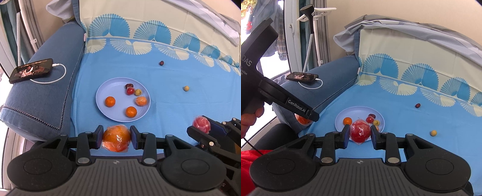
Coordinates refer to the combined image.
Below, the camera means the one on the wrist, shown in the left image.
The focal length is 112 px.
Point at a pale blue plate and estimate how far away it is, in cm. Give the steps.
Pixel: (104, 90)
Endpoints: (95, 99), (150, 99)
Size in the image = 150 − 95 = 55 px
Physical size ≈ 19.8 cm
Depth = focal length × physical size / size in the image = 112 × 19.8 / 55 = 40.3 cm
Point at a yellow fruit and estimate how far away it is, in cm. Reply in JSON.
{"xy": [186, 88], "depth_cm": 45.2}
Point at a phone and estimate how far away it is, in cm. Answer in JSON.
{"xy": [30, 70], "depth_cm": 25.8}
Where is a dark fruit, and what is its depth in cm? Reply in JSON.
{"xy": [161, 62], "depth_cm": 54.5}
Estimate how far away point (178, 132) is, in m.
0.348
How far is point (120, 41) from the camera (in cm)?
64.9
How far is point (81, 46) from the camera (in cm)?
55.2
